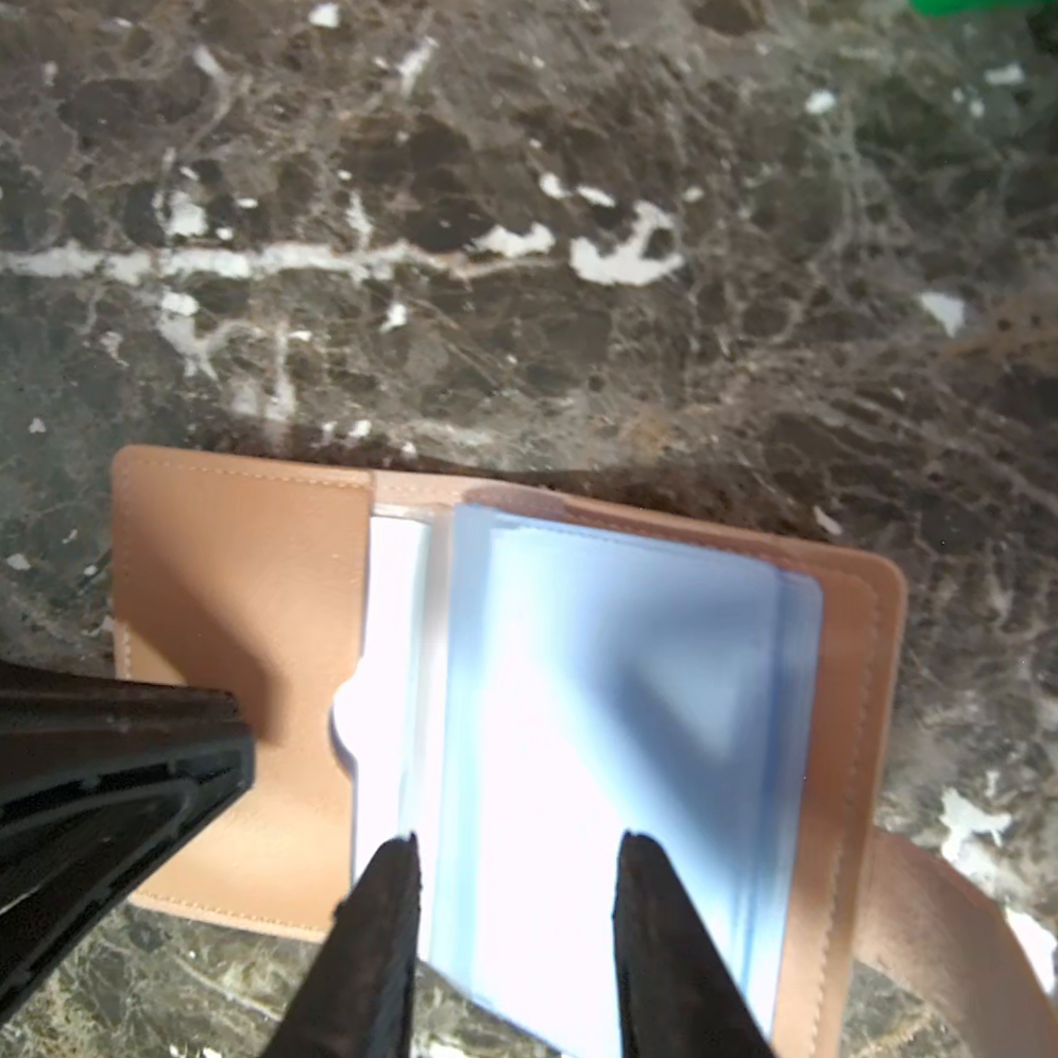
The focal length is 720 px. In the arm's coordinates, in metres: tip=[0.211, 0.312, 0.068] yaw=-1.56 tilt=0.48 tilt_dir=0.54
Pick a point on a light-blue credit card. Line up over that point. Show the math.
Light-blue credit card: pixel (613, 688)
Where the gripper would land: (575, 720)
Offset right in the picture: about 0.007 m
Offset up in the picture: about 0.007 m
Picture right, in the arm's axes = (cos(yaw), sin(yaw)) = (cos(-1.56), sin(-1.56)) = (0.011, -1.000)
Picture up, in the arm's axes = (-sin(yaw), cos(yaw)) = (1.000, 0.011)
Move = offset right * picture right + offset up * picture up = 0.007 * (0.011, -1.000) + 0.007 * (1.000, 0.011) = (0.007, -0.007) m
New position = tip + move = (0.211, 0.312) + (0.007, -0.007) = (0.218, 0.305) m
Distance to move = sqrt(0.007^2 + (-0.007)^2) = 0.010 m
Lined up already (within 0.02 m)? 0.010 < 0.02, so yes
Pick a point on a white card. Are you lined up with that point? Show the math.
White card: pixel (386, 644)
Where the gripper would land: (575, 720)
Offset right in the picture: about -0.042 m
Offset up in the picture: about 0.010 m
Picture right, in the arm's axes = (cos(yaw), sin(yaw)) = (cos(-1.56), sin(-1.56)) = (0.011, -1.000)
Picture up, in the arm's axes = (-sin(yaw), cos(yaw)) = (1.000, 0.011)
Move = offset right * picture right + offset up * picture up = -0.042 * (0.011, -1.000) + 0.010 * (1.000, 0.011) = (0.010, 0.042) m
New position = tip + move = (0.211, 0.312) + (0.010, 0.042) = (0.221, 0.354) m
Distance to move = sqrt(0.010^2 + 0.042^2) = 0.043 m
Lined up (within 0.02 m)? 0.043 >= 0.02, so no
